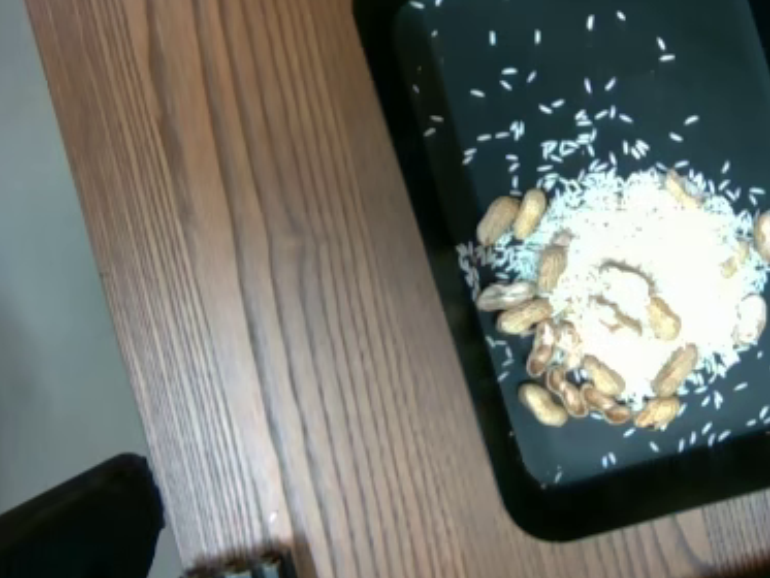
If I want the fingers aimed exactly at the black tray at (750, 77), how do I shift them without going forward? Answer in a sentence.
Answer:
The lateral and vertical move bringing the gripper in line with the black tray is 12.9 cm right and 0.9 cm up.
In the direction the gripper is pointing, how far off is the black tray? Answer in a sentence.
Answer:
In the gripper's forward direction, the gap from the tips to the black tray measures 25.1 cm.
